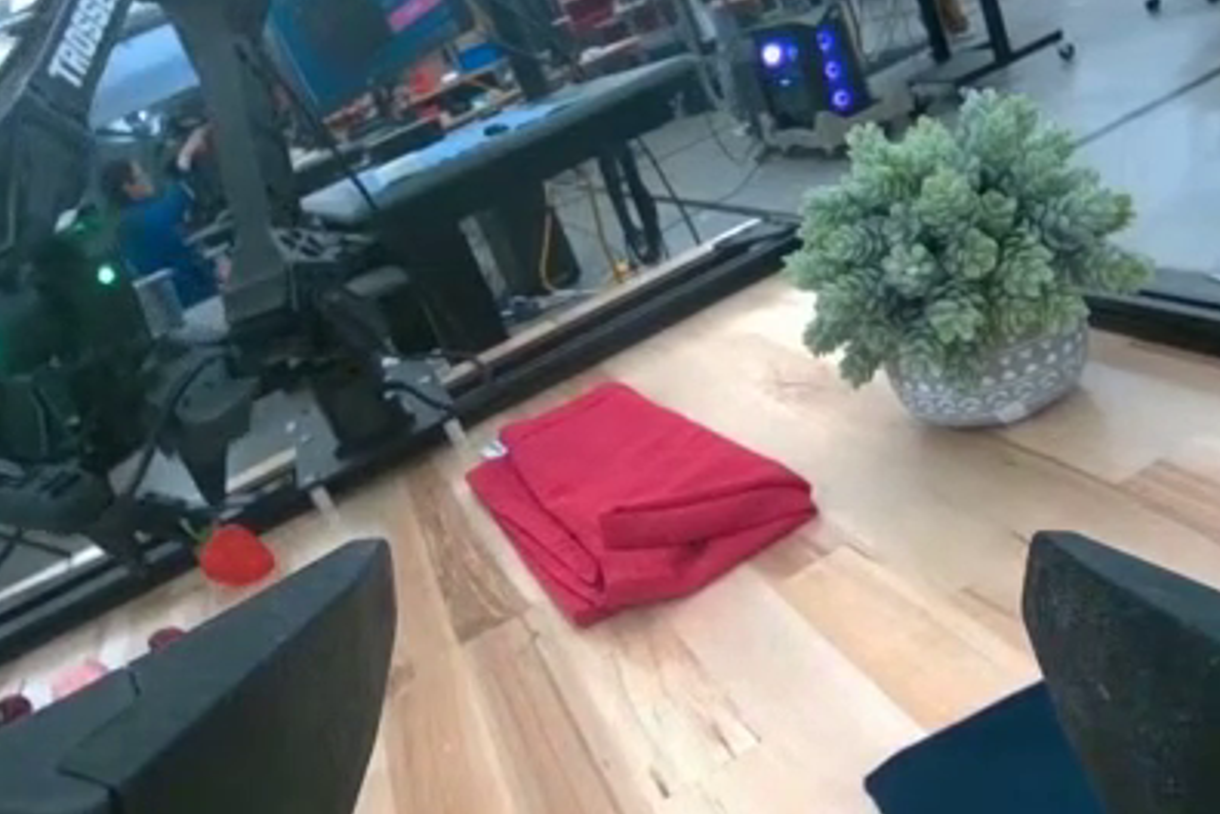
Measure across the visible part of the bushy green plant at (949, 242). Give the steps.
Actual size ≈ 13.4 cm
Endpoints: (805, 286), (1117, 191)
Apparent size = √((1117 - 805)² + (286 - 191)²) = 326 px
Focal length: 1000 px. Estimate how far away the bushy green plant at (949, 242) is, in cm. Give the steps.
Depth = focal length × actual size / apparent size = 1000 × 13.4 / 326 = 41.1 cm
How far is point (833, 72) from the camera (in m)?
3.925
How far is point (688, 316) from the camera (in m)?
0.805
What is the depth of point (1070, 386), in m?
0.460
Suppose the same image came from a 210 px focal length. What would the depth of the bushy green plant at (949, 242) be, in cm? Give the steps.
Depth = focal length × actual size / apparent size = 210 × 13.4 / 326 = 8.6 cm
